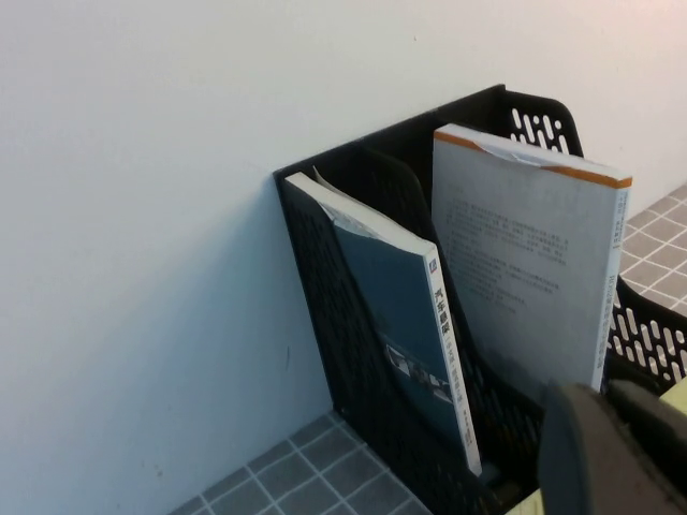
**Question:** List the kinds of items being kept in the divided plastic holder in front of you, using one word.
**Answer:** Books

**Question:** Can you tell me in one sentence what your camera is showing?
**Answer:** A black plastic holder with two books standing in it sits against a white wall, with grey tiles visible around it and part of a dark gripper at the lower right.

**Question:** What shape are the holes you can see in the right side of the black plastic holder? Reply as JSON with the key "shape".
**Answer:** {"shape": "elongated slots with rounded ends"}

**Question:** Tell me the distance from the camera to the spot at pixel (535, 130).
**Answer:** 24.9 inches

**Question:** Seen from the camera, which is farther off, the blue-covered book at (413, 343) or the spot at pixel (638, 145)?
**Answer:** The spot at pixel (638, 145)

